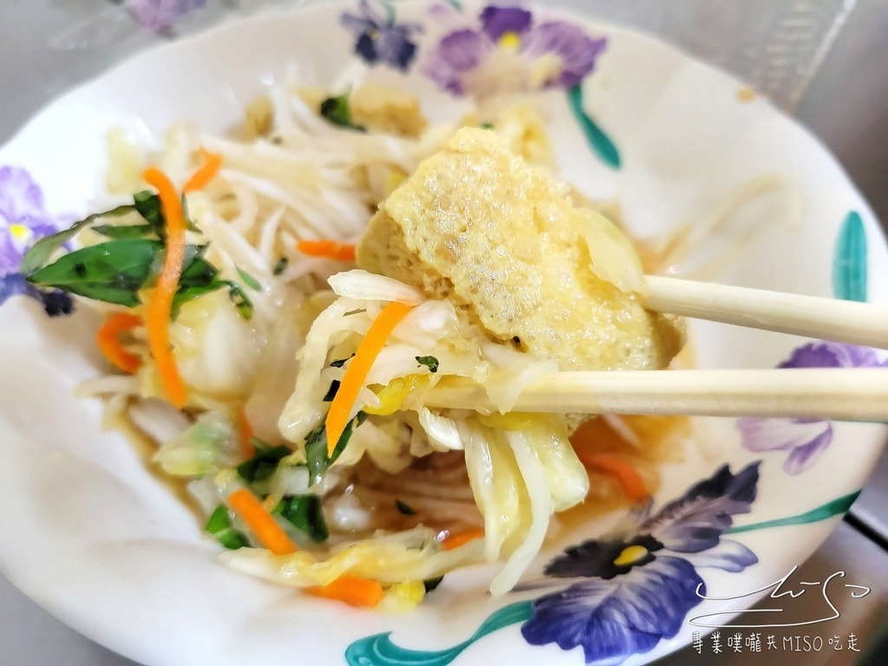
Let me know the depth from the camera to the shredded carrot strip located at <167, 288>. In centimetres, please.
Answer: I'd say 15 centimetres.
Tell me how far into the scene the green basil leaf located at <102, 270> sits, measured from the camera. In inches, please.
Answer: Approximately 6 inches.
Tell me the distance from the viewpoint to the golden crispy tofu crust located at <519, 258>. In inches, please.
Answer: Looks like 5 inches.
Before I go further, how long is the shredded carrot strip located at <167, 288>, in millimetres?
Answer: I'd put the shredded carrot strip located at <167, 288> at 45 millimetres.
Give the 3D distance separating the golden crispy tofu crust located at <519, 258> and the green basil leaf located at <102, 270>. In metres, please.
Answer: Close to 0.08 metres.
